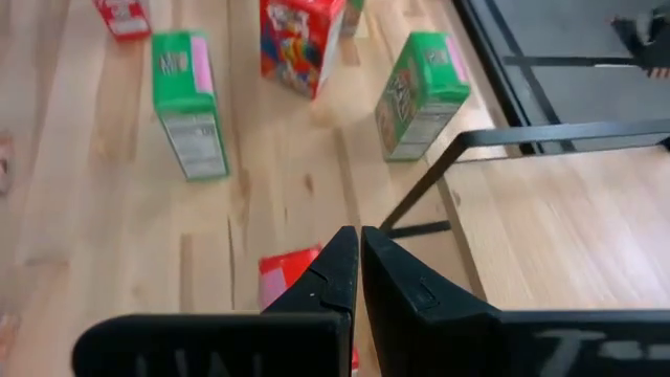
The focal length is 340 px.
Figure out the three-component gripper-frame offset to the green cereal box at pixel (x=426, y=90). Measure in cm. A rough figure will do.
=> right by 7 centimeters, up by 3 centimeters, forward by 21 centimeters
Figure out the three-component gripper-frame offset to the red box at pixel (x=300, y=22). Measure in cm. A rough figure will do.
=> left by 4 centimeters, up by 9 centimeters, forward by 26 centimeters
